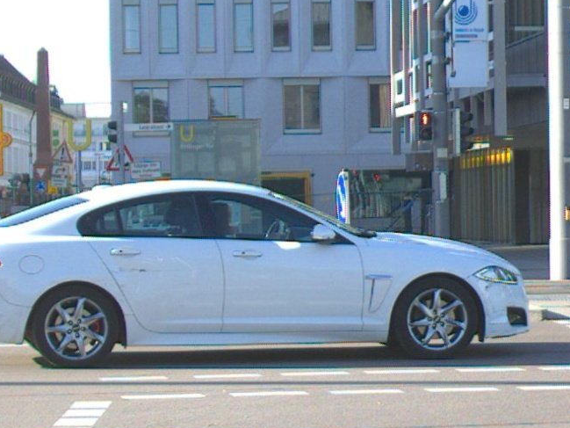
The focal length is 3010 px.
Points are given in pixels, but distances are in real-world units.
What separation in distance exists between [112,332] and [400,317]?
7.54ft

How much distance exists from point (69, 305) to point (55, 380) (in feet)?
5.09

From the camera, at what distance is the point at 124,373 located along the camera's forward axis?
75.7 feet

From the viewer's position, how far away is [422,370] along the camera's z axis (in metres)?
22.9

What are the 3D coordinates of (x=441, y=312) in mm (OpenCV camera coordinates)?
(1256, 787, 24093)

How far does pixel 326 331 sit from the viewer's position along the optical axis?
946 inches

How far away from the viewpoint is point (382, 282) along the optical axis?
2401cm

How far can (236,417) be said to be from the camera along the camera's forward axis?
19052 millimetres

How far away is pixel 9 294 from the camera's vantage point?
23.6 metres

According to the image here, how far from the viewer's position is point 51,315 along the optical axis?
77.7ft

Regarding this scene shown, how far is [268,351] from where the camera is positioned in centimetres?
2499

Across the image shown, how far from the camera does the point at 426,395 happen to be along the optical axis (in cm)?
2046

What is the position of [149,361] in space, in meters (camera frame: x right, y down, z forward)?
(-1.08, 1.17, 24.10)

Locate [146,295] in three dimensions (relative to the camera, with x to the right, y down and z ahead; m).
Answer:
(-1.09, 0.64, 23.76)
